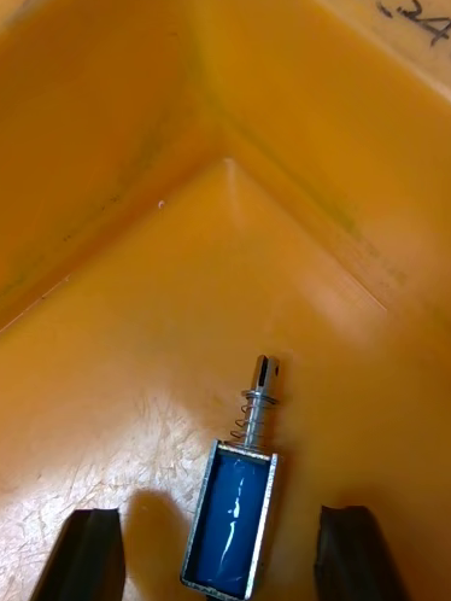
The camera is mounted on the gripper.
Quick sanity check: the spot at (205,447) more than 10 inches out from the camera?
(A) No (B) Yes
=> A
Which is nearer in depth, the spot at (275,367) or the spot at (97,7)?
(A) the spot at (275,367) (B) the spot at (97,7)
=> B
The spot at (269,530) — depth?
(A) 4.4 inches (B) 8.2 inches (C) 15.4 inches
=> A
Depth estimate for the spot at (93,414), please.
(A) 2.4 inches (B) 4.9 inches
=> B
